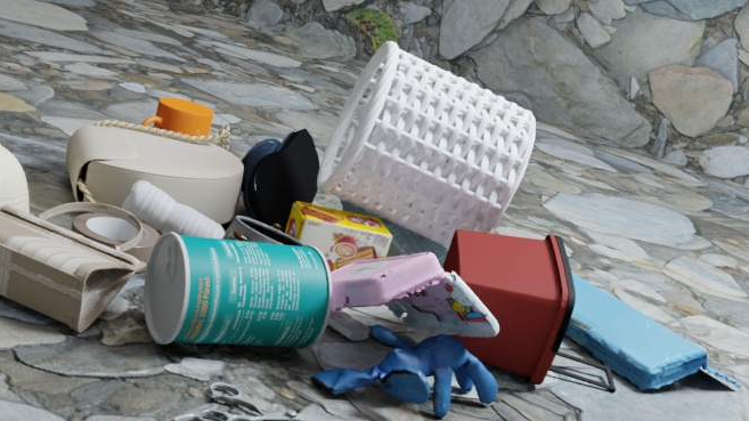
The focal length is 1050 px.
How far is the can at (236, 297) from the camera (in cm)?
95.8
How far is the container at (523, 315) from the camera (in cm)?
108.2
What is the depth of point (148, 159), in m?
1.223
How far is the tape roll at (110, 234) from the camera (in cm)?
110.3
